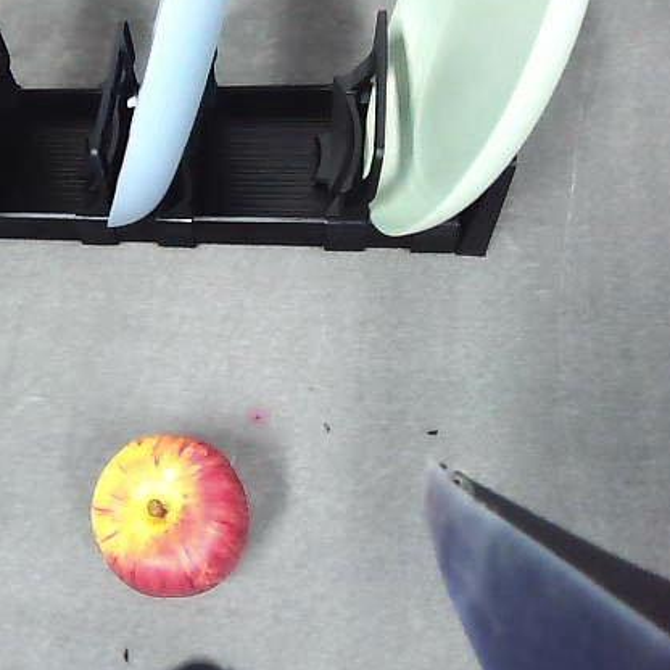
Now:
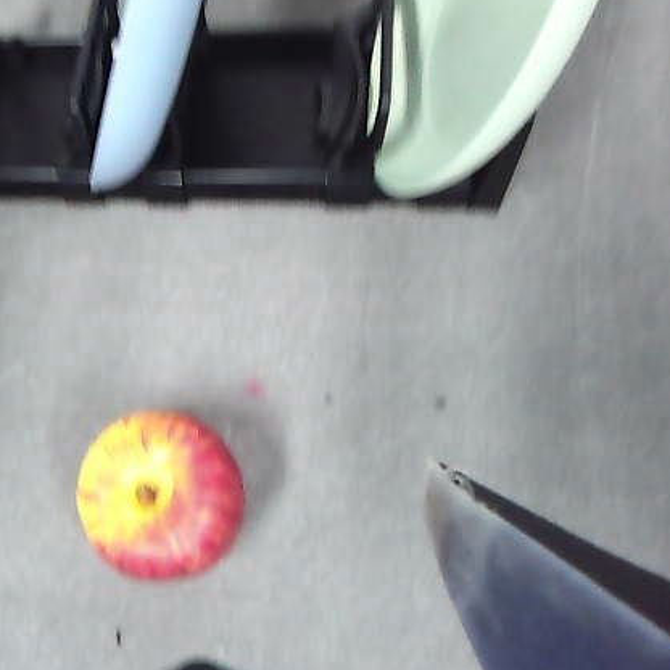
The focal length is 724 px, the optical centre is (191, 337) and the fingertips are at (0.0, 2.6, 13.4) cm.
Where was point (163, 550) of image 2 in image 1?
[173, 561]
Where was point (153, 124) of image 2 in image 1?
[168, 168]
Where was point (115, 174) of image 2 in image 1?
[131, 214]
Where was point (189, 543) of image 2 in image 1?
[197, 556]
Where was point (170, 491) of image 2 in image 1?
[180, 506]
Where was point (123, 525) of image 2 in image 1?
[135, 538]
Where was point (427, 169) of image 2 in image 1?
[418, 212]
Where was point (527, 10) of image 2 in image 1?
[505, 69]
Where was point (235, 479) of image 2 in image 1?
[241, 497]
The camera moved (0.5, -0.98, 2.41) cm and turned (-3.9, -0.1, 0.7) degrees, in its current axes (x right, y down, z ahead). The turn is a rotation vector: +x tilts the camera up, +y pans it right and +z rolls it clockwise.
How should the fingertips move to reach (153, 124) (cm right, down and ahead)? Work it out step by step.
Same point in image 1: (168, 168)
Lens distortion: small
Corrected for the turn = (168, 168) rotated by (3.9, 0.1, -0.7) degrees = (166, 115)
Parallax in x = 166 - 153 = 13 px
Pixels from centre = 166 - 191 = -25 px
Depth = (focal length * move right - pixels from centre * move ahead) / parallax = (724 * 0.5 - (-25) * 2.41) / 13 = (362 - (-60.25)) / 13 = 422.25 / 13 = 32.5 cm
Right of the camera = (x - centre x) * depth / focal length = (153 - 191) * 32.5 / 724 = -1.7 cm
Down from the camera = (y - centre y) * depth / focal length = (124 - 337) * 32.5 / 724 = -9.6 cm
From the fingertips = (right, down, depth) - fingertips = (-1.7, -9.6, 32.5) - (0.0, 2.6, 13.4) = (-1.7, -12.2, 19.1) cm
Is that point where the fingertips would close? no
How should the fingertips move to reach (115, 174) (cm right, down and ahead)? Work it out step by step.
Same point in image 1: (131, 214)
Lens distortion: small
Corrected for the turn = (131, 214) rotated by (3.9, 0.1, -0.7) degrees = (130, 163)
Parallax in x = 130 - 115 = 15 px
Pixels from centre = 130 - 191 = -61 px
Depth = (focal length * move right - pixels from centre * move ahead) / parallax = (724 * 0.5 - (-61) * 2.41) / 15 = (362 - (-147.01)) / 15 = 509.01 / 15 = 33.9 cm
Right of the camera = (x - centre x) * depth / focal length = (115 - 191) * 33.9 / 724 = -3.6 cm
Down from the camera = (y - centre y) * depth / focal length = (174 - 337) * 33.9 / 724 = -7.6 cm
From the fingertips = (right, down, depth) - fingertips = (-3.6, -7.6, 33.9) - (0.0, 2.6, 13.4) = (-3.6, -10.2, 20.5) cm
Is that point where the fingertips would close? no
